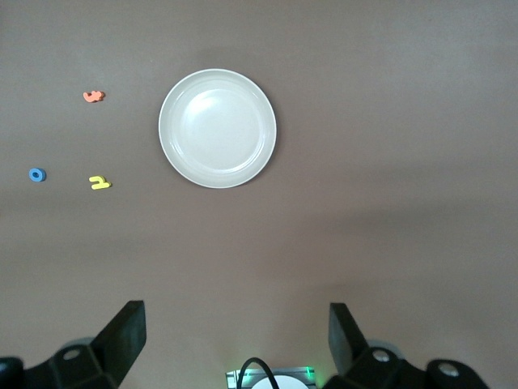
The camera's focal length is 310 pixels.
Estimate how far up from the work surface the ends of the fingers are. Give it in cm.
42.2

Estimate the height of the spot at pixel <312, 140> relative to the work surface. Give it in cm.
0.0

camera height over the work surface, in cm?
56.3

